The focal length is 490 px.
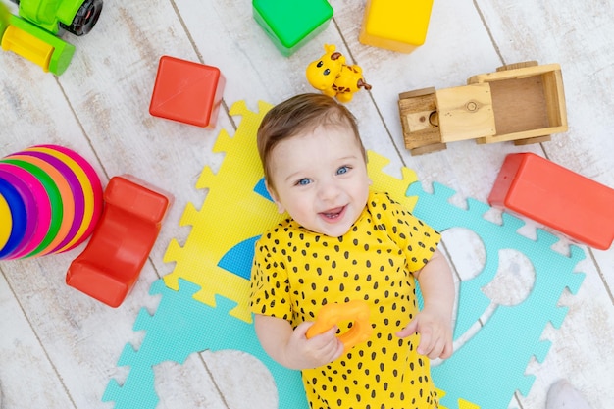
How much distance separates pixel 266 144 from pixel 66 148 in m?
0.44

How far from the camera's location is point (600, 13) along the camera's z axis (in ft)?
3.30

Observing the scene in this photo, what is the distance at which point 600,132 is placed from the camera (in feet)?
3.31

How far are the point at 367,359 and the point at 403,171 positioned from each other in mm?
382

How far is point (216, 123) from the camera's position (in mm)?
1002

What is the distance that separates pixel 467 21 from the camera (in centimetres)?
100

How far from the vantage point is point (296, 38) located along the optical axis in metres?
0.90

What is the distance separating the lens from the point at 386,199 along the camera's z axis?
0.91 m

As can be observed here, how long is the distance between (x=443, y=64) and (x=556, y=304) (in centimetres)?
55

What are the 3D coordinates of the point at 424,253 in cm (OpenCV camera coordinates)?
(21, 9, 88)

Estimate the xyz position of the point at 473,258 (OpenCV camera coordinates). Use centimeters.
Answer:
(35, 11, 102)

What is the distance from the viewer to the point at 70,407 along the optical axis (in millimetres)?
1024

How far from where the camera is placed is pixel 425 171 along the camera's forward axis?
101 centimetres

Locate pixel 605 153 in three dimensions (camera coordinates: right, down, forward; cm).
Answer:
(62, -11, 101)

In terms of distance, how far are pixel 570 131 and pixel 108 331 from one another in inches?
41.0

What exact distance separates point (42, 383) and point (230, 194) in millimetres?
559

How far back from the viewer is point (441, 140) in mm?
918

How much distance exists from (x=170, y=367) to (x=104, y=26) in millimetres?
711
